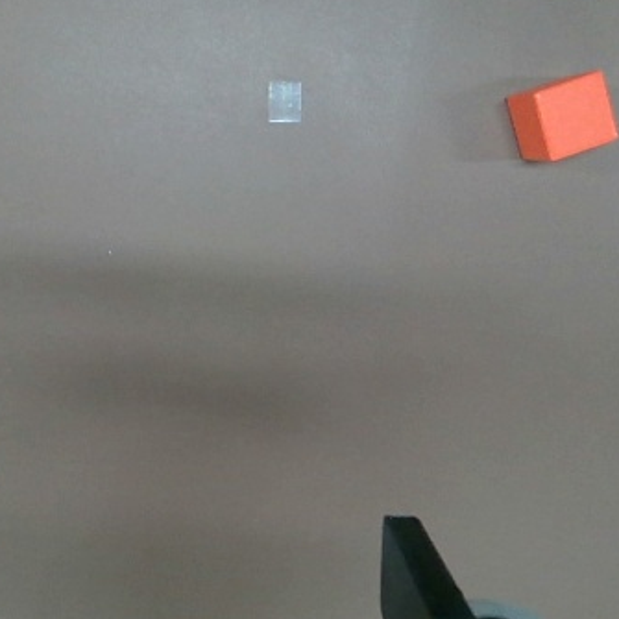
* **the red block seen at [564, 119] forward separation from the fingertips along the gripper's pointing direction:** 32.5 centimeters
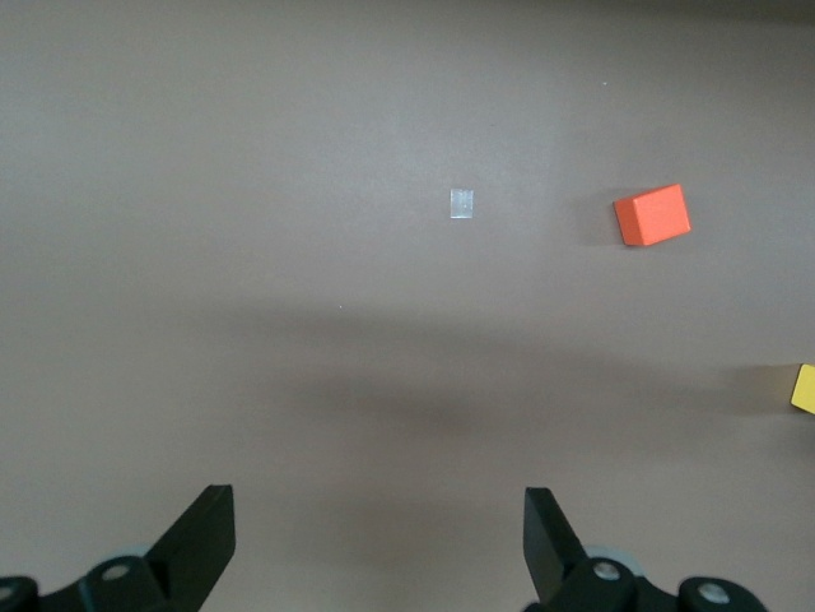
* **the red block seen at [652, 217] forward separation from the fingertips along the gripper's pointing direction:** 32.7 centimeters
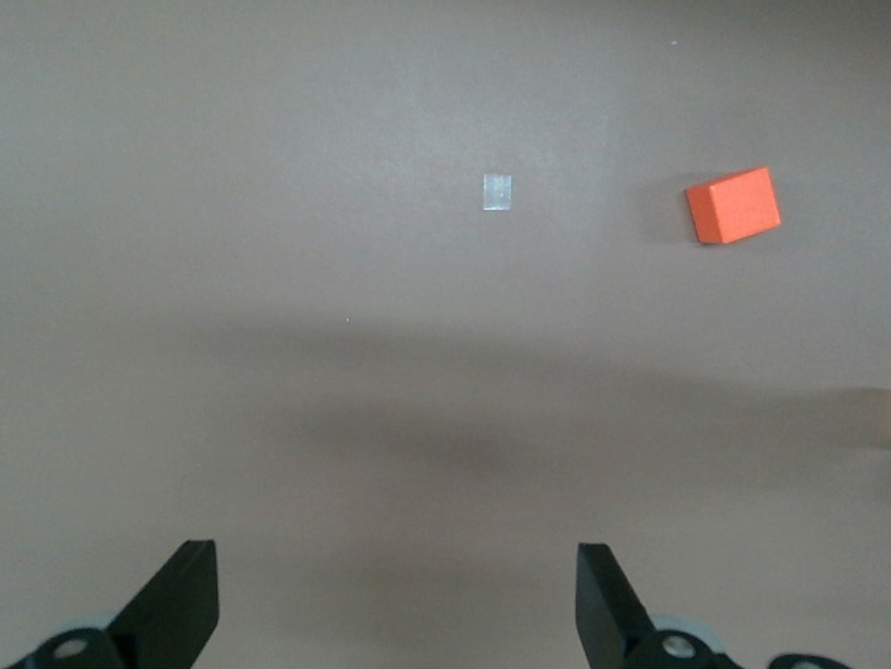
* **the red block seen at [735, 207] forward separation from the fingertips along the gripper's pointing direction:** 32.7 centimeters
